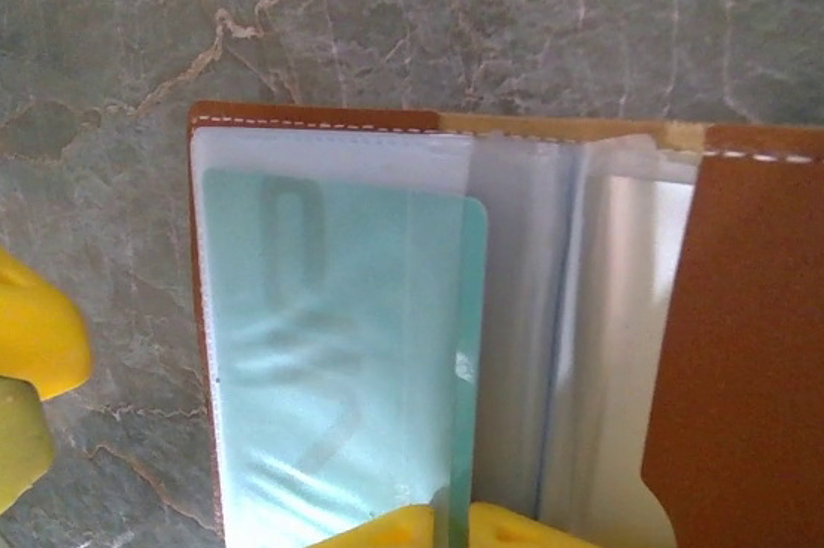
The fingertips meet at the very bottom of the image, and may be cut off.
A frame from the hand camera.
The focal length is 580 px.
Calculate the tool-frame translation, excluding approach, that aligns the gripper with the teal card at column 344, row 364.
[A] 17 millimetres left; 25 millimetres down [B] 17 millimetres left; 25 millimetres up
Answer:
B
Project the fingertip-to-teal card at column 344, row 364 vector onto the approach axis: how long is it (millimeters)?
Answer:
11 millimetres
